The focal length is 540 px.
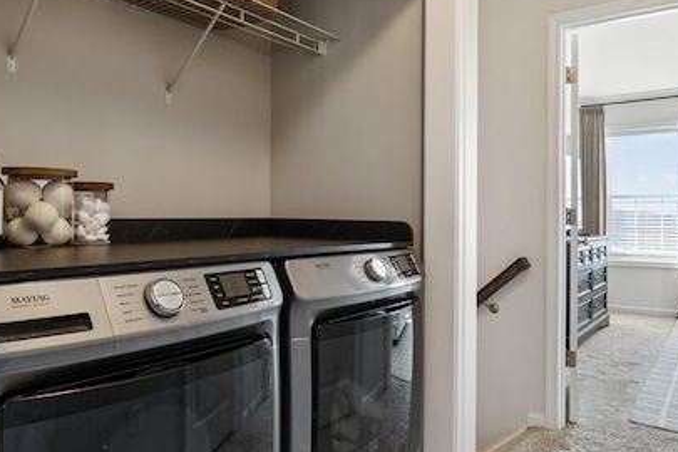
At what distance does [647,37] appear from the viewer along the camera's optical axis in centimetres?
403

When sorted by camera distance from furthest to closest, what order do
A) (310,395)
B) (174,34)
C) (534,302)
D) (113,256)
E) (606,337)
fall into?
(606,337)
(534,302)
(174,34)
(310,395)
(113,256)

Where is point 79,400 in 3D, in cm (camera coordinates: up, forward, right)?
(-26, 82, -39)

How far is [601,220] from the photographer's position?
6.10 meters

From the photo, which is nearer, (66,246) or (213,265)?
(213,265)

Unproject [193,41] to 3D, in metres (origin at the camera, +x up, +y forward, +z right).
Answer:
(0.65, 1.92, -0.51)

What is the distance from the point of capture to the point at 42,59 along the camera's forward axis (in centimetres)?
152

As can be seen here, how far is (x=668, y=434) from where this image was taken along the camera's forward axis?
2.54 meters

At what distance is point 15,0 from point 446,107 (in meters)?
1.25

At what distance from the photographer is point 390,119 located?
6.12 ft

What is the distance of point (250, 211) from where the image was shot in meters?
2.12

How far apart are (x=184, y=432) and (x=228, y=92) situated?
138 cm

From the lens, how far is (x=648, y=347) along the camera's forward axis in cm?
438

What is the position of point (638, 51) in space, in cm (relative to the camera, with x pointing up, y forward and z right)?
(144, 436, 248)

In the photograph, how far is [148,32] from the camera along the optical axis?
1777mm

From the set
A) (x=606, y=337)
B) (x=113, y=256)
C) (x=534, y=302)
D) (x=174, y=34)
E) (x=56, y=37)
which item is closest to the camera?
(x=113, y=256)

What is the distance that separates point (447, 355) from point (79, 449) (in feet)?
3.82

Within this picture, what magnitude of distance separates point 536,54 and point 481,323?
1.42 meters

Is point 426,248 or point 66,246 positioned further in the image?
point 426,248

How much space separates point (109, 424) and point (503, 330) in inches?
89.8

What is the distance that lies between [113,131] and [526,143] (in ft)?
6.42

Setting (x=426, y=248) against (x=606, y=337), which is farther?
(x=606, y=337)

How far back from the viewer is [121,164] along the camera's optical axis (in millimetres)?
1713
